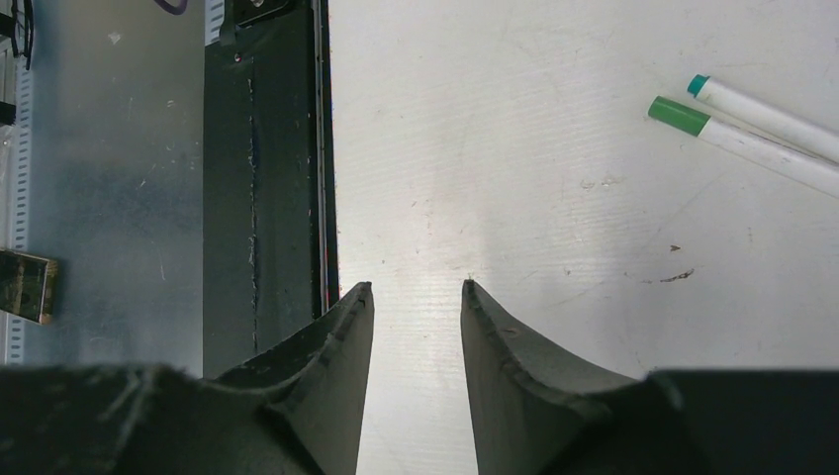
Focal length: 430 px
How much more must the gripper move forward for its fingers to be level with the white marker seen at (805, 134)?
about 3.8 inches
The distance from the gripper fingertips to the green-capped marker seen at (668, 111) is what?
about 7.7 inches
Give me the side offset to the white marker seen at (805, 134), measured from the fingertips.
7.8 inches right
